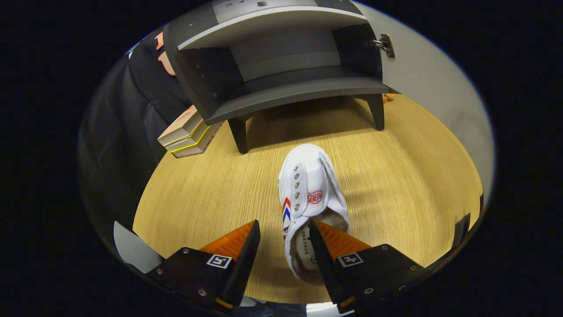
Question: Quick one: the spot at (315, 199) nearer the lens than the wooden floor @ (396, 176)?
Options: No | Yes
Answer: Yes

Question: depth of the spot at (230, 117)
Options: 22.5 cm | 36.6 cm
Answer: 22.5 cm

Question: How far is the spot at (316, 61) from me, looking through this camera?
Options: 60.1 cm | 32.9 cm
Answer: 32.9 cm

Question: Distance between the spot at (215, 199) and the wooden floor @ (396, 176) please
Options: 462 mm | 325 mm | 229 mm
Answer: 325 mm

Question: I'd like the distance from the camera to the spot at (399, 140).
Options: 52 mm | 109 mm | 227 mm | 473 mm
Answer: 227 mm

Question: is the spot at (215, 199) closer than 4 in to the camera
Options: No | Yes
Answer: No

